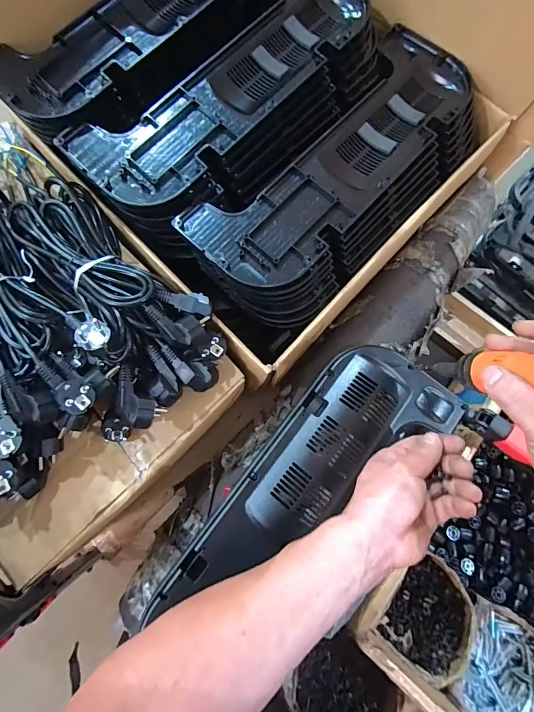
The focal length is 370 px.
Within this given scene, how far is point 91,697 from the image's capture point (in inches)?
12.09

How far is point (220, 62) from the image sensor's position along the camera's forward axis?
1.567 feet

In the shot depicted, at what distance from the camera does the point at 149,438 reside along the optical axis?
1.528 feet

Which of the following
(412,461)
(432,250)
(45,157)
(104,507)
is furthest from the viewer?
(432,250)

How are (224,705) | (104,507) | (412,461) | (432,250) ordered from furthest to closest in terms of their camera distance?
1. (432,250)
2. (104,507)
3. (412,461)
4. (224,705)

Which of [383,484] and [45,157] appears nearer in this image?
[383,484]

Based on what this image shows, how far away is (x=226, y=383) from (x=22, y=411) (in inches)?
8.87

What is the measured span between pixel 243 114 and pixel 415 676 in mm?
792

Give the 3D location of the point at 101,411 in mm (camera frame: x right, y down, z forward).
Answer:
(-206, 66, 462)

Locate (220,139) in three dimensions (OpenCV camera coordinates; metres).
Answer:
(-0.061, -0.284, 0.457)

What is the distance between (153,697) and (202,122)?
587 mm

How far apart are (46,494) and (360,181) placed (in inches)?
21.88

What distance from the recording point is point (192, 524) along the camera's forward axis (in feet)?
1.693

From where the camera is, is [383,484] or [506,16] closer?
[383,484]

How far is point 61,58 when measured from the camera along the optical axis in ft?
1.432

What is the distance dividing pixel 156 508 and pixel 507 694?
580mm

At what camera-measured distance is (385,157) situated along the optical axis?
19.96 inches

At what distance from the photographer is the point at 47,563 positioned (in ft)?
1.382

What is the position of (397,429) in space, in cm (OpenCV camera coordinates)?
(16.0, 8.7, 49.2)

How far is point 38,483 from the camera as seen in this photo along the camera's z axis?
1.400 ft

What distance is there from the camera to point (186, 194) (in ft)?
1.487

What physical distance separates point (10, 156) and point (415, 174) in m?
0.577

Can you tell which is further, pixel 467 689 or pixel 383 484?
pixel 467 689
